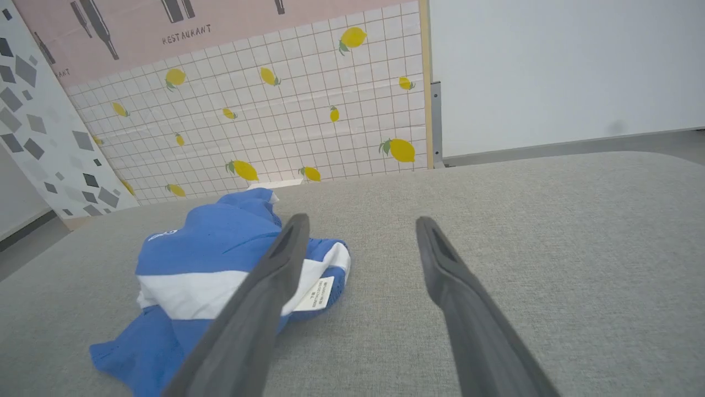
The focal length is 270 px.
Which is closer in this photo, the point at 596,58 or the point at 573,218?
the point at 573,218

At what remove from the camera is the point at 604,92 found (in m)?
0.912

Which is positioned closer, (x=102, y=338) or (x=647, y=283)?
(x=647, y=283)

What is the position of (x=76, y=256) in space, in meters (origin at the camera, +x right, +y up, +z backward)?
(-0.423, -0.090, -0.397)

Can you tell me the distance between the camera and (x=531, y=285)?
212 mm

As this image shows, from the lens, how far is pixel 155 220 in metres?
0.447

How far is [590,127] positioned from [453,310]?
1.269 m

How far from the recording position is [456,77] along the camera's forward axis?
94.6 cm

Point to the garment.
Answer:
[209, 264]

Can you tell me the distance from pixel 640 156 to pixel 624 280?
0.924ft

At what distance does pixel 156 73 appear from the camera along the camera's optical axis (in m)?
0.874

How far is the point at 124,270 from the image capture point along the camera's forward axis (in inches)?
12.93

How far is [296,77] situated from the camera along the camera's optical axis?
0.840 m

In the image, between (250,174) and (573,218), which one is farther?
(250,174)

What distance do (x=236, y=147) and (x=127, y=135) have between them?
1.447 feet

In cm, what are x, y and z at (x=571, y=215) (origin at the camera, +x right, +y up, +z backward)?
(22.3, -1.9, -27.4)

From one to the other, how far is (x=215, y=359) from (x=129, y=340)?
22.1cm

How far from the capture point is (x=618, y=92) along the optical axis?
0.907m
